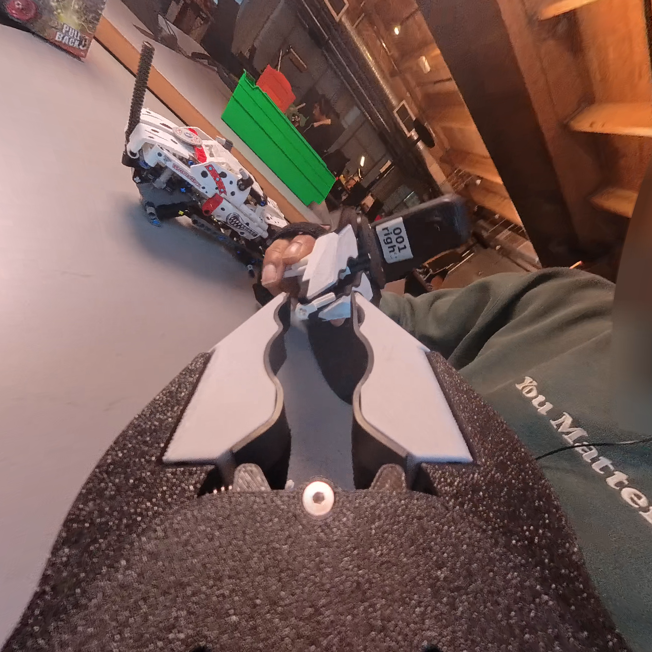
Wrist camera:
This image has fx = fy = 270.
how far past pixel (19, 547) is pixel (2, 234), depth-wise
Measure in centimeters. 5.9cm
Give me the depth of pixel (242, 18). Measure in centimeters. 406.8cm
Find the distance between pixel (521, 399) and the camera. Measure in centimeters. 28.5cm
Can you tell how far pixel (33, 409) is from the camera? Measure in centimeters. 12.0cm
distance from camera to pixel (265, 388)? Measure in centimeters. 8.1cm
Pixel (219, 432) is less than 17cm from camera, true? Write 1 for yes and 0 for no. 1
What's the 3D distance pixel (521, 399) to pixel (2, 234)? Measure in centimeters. 42.7cm
